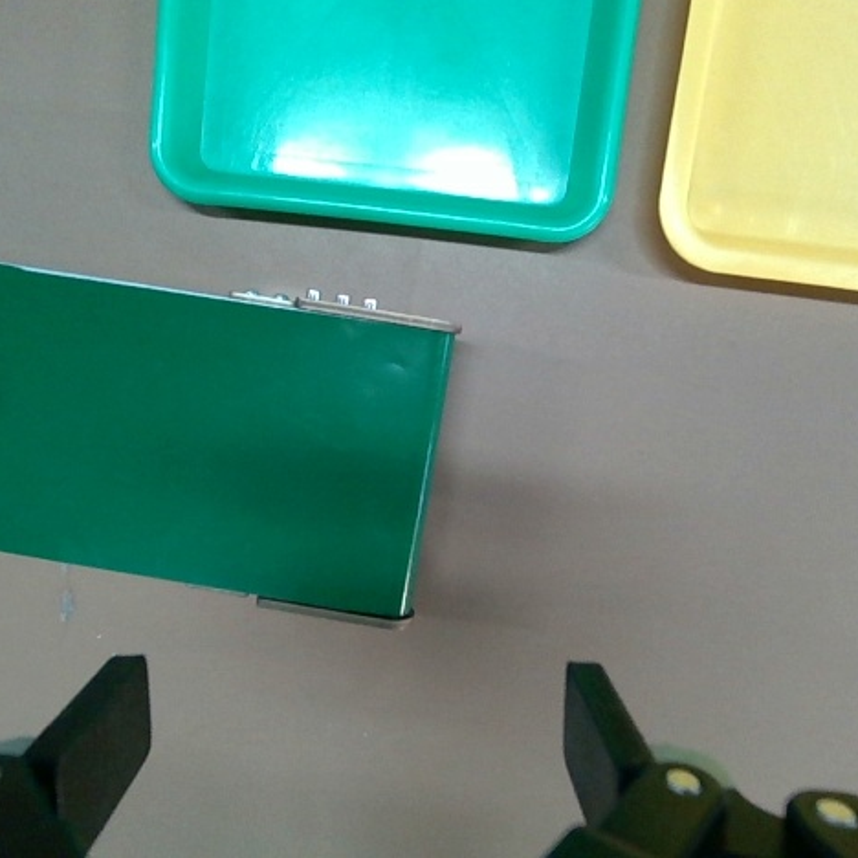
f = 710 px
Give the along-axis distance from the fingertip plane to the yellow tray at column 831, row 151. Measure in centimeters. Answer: 24.5 centimeters
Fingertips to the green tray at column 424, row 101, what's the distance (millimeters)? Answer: 334 millimeters
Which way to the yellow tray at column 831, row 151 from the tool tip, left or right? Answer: Right
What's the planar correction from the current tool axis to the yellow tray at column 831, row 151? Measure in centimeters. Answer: Right: 24.7 centimeters, up: 18.2 centimeters
